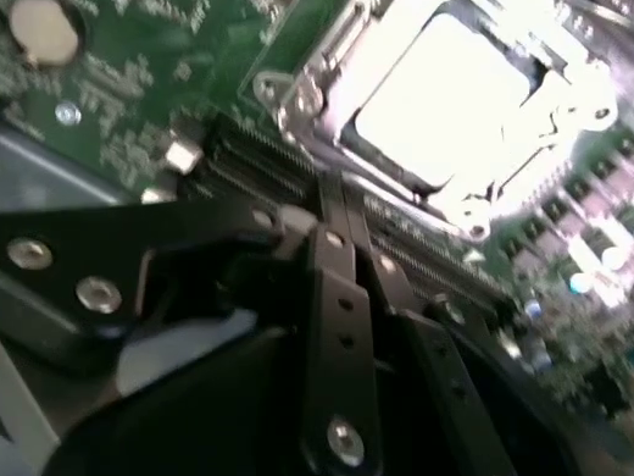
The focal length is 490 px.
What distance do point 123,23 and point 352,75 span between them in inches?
2.86

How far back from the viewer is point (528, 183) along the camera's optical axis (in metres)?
0.174

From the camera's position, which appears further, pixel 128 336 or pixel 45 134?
pixel 45 134

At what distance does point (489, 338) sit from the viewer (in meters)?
0.116

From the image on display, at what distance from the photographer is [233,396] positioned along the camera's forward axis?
0.230ft

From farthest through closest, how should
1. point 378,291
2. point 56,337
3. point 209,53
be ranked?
point 209,53 → point 378,291 → point 56,337

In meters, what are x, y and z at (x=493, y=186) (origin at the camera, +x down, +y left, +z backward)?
(-0.018, -0.061, -0.170)

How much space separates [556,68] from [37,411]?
16.0cm

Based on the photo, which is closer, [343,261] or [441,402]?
[441,402]

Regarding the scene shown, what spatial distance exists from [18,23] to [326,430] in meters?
0.150

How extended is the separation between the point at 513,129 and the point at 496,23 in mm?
34

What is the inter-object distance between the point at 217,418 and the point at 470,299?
157 mm

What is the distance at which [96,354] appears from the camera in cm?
6.8

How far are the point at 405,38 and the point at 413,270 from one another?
8.9cm

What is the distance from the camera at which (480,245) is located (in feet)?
0.624

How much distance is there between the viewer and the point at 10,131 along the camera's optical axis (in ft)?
0.533

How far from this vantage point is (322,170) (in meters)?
0.171

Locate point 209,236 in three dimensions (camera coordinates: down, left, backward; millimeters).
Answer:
(0, 22, -97)

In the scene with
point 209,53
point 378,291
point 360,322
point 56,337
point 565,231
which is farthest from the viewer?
point 565,231

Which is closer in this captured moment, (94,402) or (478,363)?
(94,402)

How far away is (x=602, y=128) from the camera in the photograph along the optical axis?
0.538 feet

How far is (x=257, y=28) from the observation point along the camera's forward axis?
147mm

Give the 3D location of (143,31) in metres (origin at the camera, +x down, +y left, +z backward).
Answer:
(-0.064, 0.054, -0.147)
